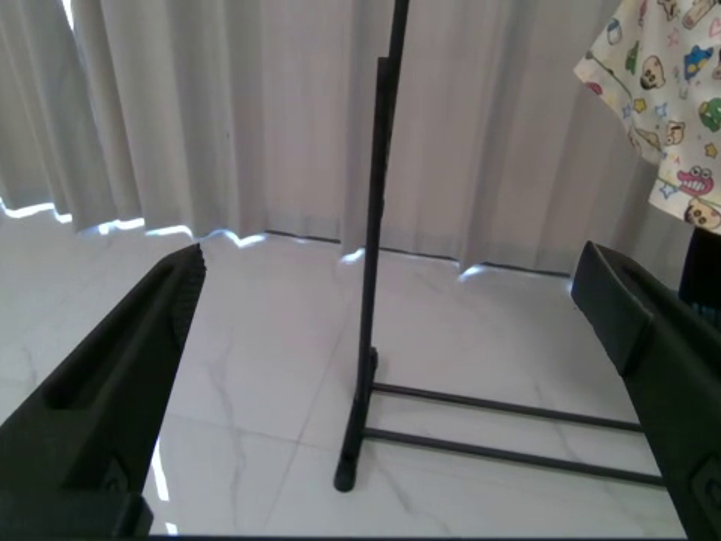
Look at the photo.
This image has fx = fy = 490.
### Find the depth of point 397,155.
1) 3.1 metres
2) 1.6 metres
2

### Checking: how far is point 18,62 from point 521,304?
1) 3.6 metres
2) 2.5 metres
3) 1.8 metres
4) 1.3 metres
3

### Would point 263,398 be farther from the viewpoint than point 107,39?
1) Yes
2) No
2

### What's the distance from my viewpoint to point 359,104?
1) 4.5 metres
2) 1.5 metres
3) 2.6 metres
2

